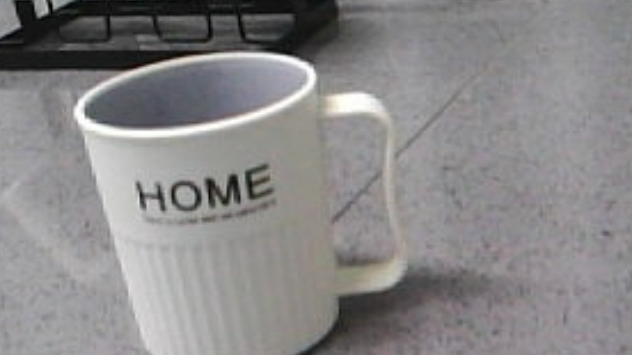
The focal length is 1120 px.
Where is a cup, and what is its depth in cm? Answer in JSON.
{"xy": [202, 145], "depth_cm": 35.1}
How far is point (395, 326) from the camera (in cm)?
42.0
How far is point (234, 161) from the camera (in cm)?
35.7
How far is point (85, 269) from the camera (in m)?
0.490
